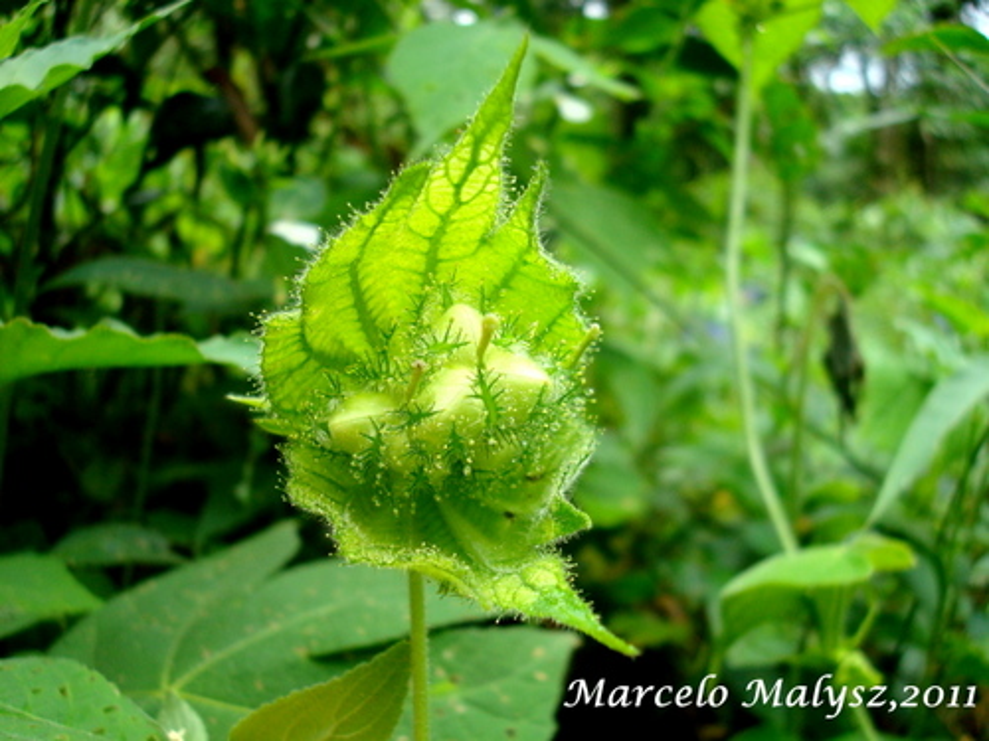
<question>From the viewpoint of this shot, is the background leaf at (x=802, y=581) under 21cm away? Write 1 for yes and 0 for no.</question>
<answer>0</answer>
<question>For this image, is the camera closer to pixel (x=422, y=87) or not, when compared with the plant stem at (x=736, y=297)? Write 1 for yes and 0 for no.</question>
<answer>1</answer>
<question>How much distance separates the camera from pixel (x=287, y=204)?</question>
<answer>about 33.6cm</answer>
